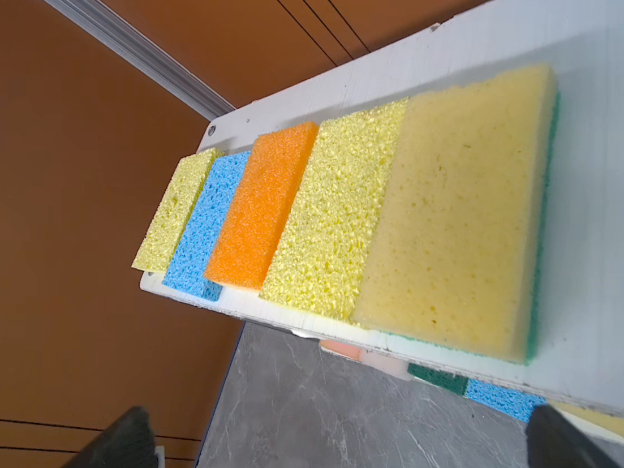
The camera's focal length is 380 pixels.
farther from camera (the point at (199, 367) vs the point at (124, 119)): The point at (199, 367)
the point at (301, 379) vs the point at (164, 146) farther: The point at (164, 146)
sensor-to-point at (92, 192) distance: 0.72 m
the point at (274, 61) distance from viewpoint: 0.68 m
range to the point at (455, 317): 0.14 m
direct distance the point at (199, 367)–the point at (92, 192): 0.40 m
